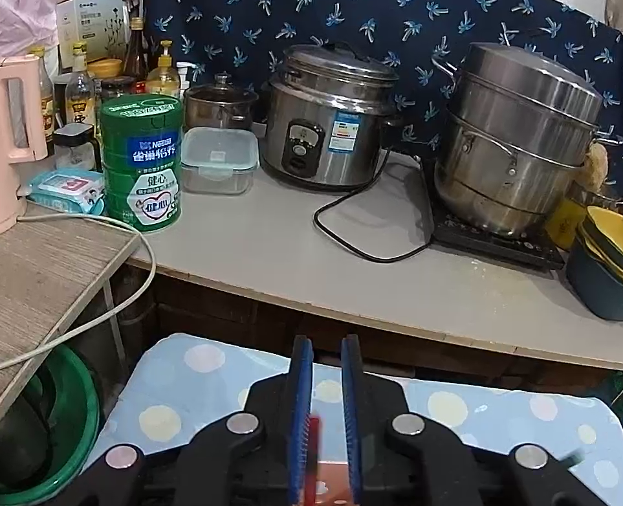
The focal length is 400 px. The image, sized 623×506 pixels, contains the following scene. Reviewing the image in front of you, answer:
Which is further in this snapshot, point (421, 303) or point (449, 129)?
point (449, 129)

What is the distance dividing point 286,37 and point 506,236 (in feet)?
2.274

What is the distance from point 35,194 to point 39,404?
346 mm

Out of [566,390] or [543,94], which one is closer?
[543,94]

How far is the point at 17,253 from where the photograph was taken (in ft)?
1.431

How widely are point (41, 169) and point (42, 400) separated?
44.0cm

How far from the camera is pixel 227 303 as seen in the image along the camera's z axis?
27.81 inches

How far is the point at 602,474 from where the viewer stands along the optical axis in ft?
1.168

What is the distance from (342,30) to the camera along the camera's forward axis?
0.844m

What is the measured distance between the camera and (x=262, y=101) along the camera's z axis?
97.8cm

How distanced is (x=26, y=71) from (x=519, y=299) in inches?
32.56

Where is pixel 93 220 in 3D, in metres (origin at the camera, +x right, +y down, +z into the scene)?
(-0.325, -0.046, 0.528)

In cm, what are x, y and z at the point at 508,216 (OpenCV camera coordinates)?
(34.6, -6.3, 64.0)

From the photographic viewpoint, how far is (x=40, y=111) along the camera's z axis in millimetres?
430

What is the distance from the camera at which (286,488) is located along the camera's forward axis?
2.61 inches

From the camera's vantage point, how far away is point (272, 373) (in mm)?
463

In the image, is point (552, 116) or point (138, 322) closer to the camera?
point (552, 116)
